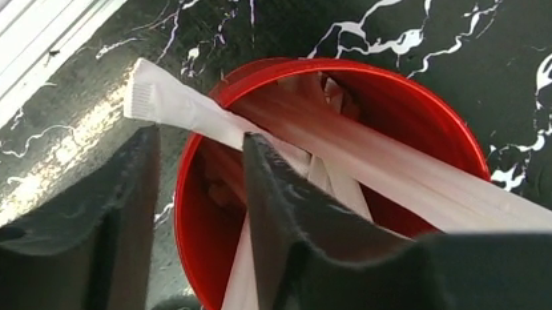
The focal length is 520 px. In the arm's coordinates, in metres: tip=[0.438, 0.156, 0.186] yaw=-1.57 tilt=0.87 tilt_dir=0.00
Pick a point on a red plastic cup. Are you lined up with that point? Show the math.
Red plastic cup: pixel (402, 120)
Going straight down, the gripper lands at: (206, 110)
Offset right in the picture ≈ 0.084 m
Offset up in the picture ≈ 0.002 m
Picture right, in the arm's axes = (cos(yaw), sin(yaw)) = (cos(-1.57), sin(-1.57)) = (0.001, -1.000)
Picture up, in the arm's axes = (-sin(yaw), cos(yaw)) = (1.000, 0.001)
Move = offset right × picture right + offset up × picture up = 0.084 × (0.001, -1.000) + 0.002 × (1.000, 0.001) = (0.002, -0.084) m
New position = tip + move = (0.438, 0.156) + (0.002, -0.084) = (0.440, 0.072) m
Length of the move = √(0.002² + (-0.084)²) = 0.084 m
Lined up (within 0.02 m)? 0.084 ≥ 0.02, so no
